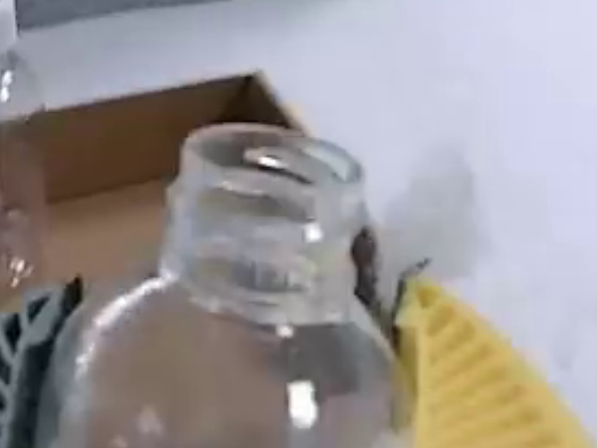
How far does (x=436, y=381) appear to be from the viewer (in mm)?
112

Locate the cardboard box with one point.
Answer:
(132, 149)

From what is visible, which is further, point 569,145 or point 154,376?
point 569,145

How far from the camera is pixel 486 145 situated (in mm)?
534

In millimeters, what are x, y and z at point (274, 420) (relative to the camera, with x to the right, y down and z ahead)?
(-3, 20, 107)

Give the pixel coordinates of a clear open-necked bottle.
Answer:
(252, 368)

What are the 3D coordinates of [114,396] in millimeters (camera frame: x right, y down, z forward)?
(-20, 19, 108)

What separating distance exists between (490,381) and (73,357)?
46 millimetres

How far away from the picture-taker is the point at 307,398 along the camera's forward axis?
0.354ft

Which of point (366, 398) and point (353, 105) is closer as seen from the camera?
point (366, 398)

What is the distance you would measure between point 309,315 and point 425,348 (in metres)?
0.015

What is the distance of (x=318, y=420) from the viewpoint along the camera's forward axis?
0.355ft

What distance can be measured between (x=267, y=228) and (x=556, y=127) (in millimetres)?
470

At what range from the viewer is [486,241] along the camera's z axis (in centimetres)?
48.1

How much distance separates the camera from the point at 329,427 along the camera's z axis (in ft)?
0.357

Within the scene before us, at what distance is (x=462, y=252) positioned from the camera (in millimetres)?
474

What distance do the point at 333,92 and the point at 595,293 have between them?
17.3cm

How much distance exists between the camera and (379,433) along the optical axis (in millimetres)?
112
